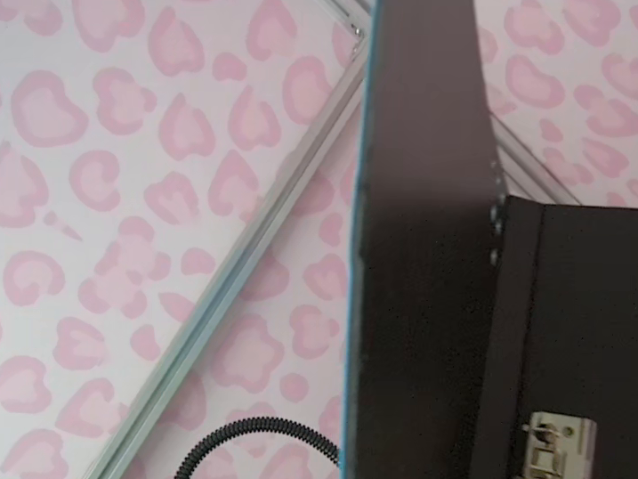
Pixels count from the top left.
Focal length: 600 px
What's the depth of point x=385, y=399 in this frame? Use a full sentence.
The picture puts point x=385, y=399 at a depth of 3.5 inches.
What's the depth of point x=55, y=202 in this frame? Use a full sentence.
The picture puts point x=55, y=202 at a depth of 25.4 inches.
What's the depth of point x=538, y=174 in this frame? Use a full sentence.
The picture puts point x=538, y=174 at a depth of 30.4 inches.
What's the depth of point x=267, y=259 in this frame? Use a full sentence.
The picture puts point x=267, y=259 at a depth of 27.8 inches.
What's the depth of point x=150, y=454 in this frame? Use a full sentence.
The picture puts point x=150, y=454 at a depth of 25.9 inches.
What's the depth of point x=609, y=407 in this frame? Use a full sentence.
The picture puts point x=609, y=407 at a depth of 6.5 inches.
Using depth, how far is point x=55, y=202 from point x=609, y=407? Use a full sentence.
Point x=55, y=202 and point x=609, y=407 sit about 23.8 inches from each other.
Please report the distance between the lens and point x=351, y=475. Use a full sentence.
Point x=351, y=475 lies at roughly 3.1 inches from the camera.
